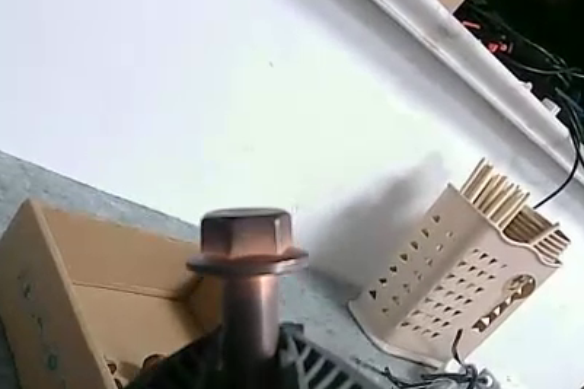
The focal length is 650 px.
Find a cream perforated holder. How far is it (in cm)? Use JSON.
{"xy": [482, 249], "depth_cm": 58.1}
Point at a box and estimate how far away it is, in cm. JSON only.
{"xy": [96, 296], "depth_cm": 38.7}
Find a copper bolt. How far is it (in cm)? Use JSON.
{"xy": [246, 246], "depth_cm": 10.5}
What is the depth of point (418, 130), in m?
0.61
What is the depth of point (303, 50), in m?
0.51
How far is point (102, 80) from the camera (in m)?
0.46
